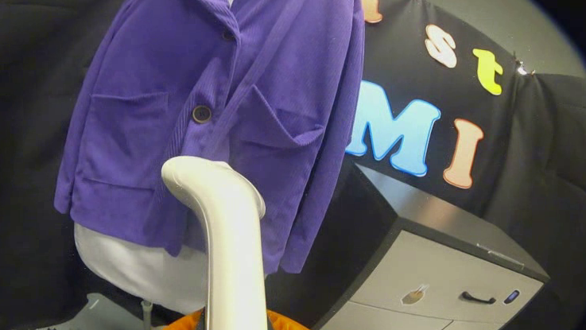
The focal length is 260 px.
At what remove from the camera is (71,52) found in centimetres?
54.9

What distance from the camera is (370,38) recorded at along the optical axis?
0.850 meters

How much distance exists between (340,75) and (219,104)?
158 millimetres

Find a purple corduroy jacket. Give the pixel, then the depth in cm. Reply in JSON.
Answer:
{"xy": [227, 103], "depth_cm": 27.5}

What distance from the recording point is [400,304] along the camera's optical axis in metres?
0.315

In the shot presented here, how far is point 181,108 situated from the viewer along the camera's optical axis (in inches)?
11.02

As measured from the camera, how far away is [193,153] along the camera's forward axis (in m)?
0.265

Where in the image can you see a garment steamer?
[230, 278]

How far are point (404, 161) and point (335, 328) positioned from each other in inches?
28.03

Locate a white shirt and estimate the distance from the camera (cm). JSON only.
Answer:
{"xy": [139, 266], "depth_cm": 30.3}

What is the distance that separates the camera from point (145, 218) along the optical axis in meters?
0.287

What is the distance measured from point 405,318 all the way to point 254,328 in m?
0.367

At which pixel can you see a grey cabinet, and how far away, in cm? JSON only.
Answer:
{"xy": [433, 278], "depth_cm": 29.8}

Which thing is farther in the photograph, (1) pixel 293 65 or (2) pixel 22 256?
(2) pixel 22 256

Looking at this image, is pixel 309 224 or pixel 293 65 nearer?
pixel 293 65

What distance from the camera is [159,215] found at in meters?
0.281

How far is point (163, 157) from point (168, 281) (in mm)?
209

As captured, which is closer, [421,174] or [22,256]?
[22,256]

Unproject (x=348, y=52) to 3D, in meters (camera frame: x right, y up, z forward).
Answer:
(0.080, 0.168, 0.308)

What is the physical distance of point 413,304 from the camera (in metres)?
0.312

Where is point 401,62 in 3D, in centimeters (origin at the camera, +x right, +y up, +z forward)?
(42.8, 45.1, 86.1)
